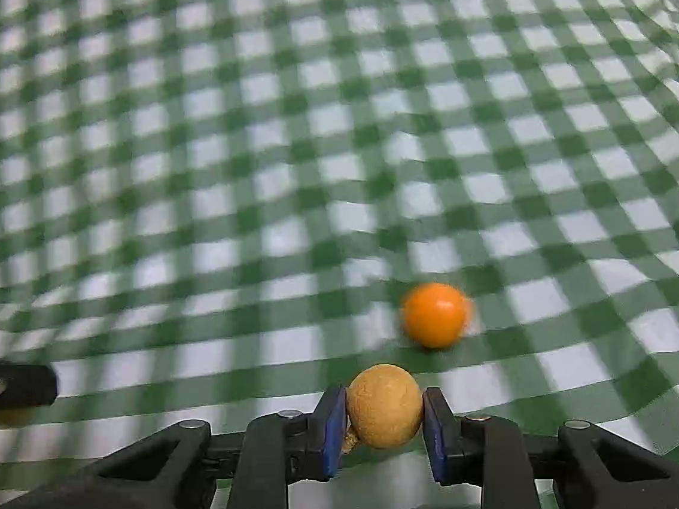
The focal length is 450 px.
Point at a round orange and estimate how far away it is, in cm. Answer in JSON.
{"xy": [435, 310], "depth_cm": 24.9}
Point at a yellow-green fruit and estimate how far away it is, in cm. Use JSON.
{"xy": [384, 402], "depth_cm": 12.6}
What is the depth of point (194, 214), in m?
0.371
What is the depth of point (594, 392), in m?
0.208
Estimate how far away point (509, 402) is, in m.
0.214
